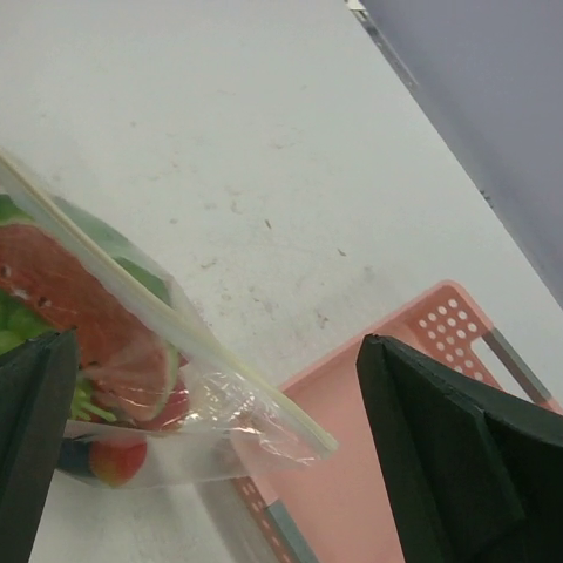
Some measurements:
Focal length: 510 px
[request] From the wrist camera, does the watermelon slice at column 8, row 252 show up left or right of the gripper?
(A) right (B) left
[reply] (B) left
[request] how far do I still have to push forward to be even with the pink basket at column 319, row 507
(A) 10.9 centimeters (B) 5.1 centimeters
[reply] (B) 5.1 centimeters
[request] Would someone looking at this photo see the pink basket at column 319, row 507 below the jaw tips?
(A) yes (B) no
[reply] (A) yes
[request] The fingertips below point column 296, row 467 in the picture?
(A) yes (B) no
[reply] (B) no
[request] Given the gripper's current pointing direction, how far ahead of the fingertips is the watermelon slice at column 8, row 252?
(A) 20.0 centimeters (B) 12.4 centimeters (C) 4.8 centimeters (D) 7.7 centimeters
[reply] (D) 7.7 centimeters
